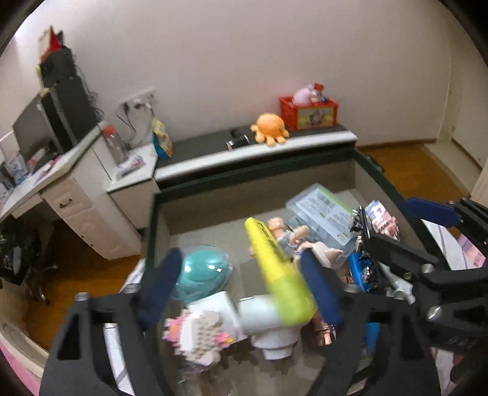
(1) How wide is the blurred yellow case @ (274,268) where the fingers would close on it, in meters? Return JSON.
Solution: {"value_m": 0.024}
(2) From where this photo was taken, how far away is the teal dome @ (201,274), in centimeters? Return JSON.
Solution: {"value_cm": 15.7}
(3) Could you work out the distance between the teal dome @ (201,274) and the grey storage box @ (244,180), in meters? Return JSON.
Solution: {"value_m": 0.118}
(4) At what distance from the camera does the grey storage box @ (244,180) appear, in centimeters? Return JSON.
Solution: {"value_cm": 22.1}
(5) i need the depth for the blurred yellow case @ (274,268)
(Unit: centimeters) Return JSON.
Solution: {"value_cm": 12.3}
